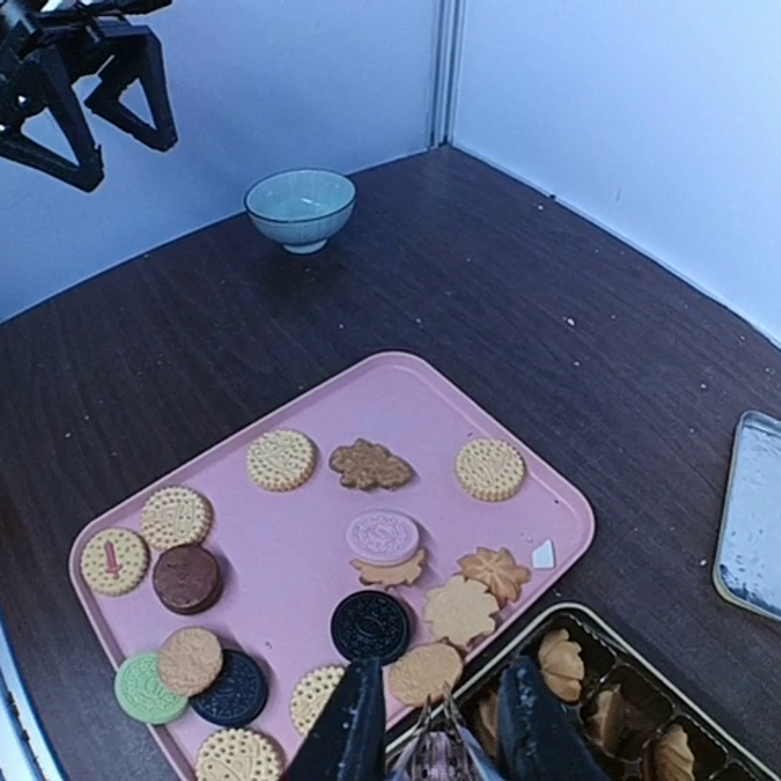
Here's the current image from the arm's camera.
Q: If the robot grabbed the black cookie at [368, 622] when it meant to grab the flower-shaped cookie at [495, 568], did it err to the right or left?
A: left
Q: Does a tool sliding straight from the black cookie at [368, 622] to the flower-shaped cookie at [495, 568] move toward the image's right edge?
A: yes
